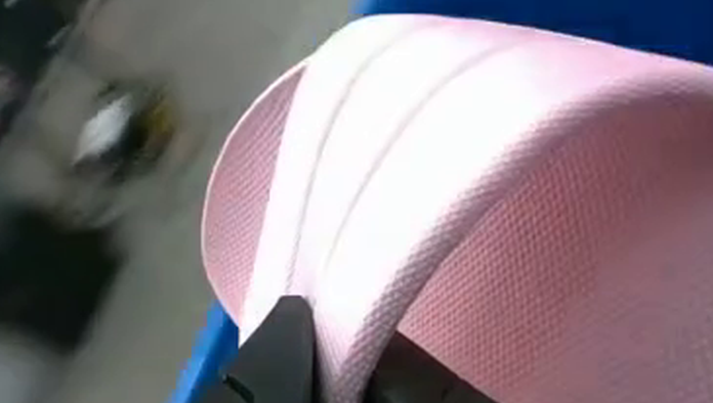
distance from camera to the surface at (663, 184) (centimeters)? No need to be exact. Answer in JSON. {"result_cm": 13}
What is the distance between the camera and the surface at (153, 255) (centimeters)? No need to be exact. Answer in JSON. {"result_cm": 280}
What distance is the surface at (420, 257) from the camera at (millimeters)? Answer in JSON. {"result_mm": 81}
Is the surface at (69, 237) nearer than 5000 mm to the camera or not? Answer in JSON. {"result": true}
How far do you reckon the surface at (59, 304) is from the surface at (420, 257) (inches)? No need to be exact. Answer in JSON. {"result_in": 119}
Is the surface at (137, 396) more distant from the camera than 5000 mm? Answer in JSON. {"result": false}
